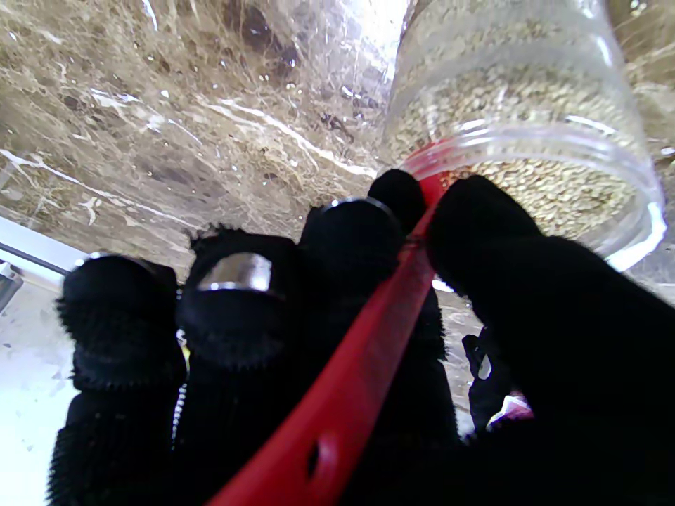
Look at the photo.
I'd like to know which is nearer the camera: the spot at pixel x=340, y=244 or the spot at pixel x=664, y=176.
The spot at pixel x=340, y=244
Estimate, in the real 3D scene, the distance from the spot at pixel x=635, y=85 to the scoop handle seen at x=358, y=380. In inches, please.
7.1in
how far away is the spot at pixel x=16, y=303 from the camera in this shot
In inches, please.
19.1in
